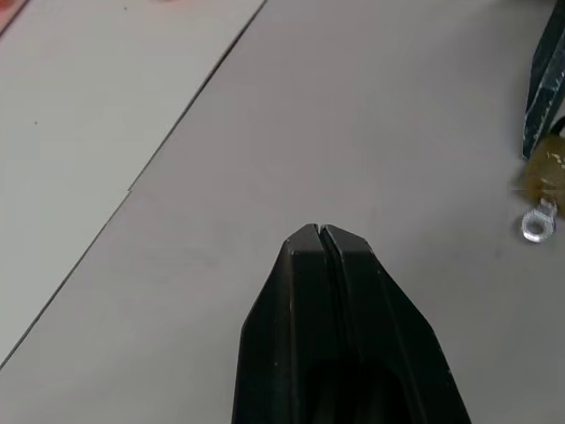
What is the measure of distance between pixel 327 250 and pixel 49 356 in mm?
208

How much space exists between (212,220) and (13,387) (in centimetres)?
14.1

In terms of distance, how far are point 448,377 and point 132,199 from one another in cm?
21.4

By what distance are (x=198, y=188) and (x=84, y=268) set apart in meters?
0.079

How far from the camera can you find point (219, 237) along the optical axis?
21.3cm

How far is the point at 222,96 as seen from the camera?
9.83 inches

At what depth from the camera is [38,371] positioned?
0.730 feet

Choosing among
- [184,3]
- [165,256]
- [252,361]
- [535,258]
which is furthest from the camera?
[184,3]

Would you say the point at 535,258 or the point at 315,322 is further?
the point at 535,258

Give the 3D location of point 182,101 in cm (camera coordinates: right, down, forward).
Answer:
(-6.0, -6.6, 25.5)

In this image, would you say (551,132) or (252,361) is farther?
(551,132)

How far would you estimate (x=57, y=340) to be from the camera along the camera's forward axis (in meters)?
0.225

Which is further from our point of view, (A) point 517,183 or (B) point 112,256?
(B) point 112,256

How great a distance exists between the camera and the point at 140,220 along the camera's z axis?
0.234 metres

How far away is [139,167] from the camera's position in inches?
9.68

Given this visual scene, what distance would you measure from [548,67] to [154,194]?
0.193 m

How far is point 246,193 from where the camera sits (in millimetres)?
217

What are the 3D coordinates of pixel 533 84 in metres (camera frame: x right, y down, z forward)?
(0.094, -0.048, 0.158)

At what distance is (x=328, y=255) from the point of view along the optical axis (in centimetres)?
7.8

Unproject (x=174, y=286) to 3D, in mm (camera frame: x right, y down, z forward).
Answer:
(-54, 37, 211)

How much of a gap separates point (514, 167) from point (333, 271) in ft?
0.424

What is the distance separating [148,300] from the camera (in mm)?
214

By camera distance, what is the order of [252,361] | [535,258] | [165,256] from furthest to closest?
[165,256] > [535,258] > [252,361]
